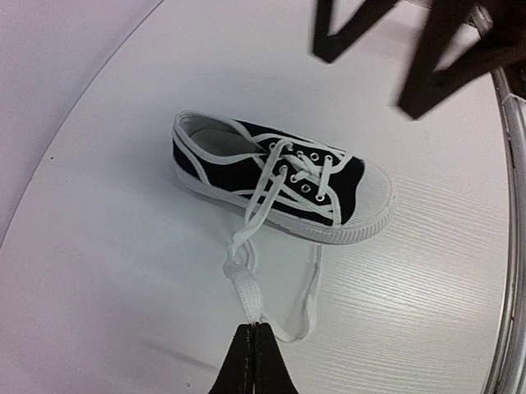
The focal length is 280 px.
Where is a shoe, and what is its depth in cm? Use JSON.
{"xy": [327, 196], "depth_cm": 26.1}
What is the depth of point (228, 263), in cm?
27.9
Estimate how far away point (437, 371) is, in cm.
21.6
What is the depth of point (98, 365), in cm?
25.2
